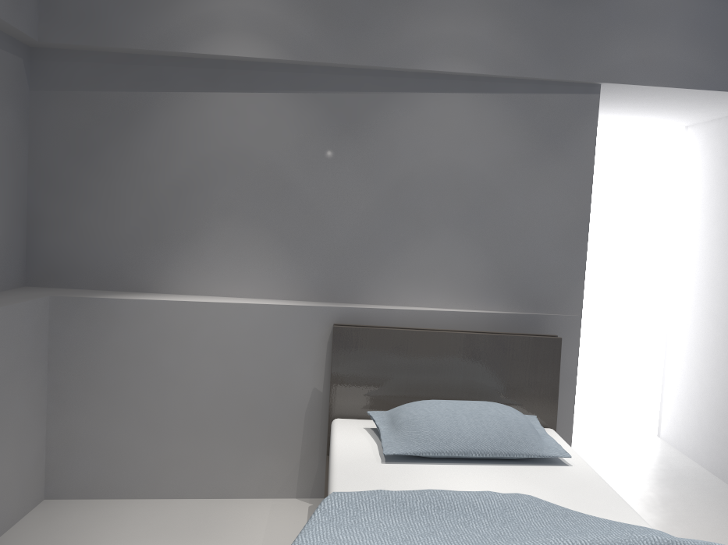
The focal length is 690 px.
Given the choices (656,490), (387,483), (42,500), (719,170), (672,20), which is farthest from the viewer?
(719,170)

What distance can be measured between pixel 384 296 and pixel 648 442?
223 centimetres

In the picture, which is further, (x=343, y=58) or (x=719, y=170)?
(x=719, y=170)

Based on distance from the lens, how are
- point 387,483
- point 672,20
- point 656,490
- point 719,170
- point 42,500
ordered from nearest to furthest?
1. point 387,483
2. point 42,500
3. point 672,20
4. point 656,490
5. point 719,170

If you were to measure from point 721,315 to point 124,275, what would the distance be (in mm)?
3183

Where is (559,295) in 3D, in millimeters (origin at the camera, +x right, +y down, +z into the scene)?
(939, 108, 3323)

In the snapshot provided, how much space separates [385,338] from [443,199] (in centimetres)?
72

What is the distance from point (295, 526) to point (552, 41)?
8.02 feet

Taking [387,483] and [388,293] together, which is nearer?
[387,483]

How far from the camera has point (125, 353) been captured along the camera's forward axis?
3028mm

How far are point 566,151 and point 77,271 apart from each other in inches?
93.0

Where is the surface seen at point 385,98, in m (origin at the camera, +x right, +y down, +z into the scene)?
(0.10, -0.81, 3.22)

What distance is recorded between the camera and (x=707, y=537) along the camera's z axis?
3.04 meters

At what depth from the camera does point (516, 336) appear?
311cm

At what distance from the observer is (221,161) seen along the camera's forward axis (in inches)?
127

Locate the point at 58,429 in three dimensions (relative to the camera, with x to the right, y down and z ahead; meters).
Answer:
(-1.33, 0.69, 3.01)

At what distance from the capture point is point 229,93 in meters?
3.19

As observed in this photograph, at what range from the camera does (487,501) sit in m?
2.05

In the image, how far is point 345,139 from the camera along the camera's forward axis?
3.23 metres

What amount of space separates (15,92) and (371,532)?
8.00 ft

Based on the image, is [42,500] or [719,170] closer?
[42,500]

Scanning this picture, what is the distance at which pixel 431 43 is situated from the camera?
3151 mm

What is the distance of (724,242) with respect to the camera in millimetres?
3868
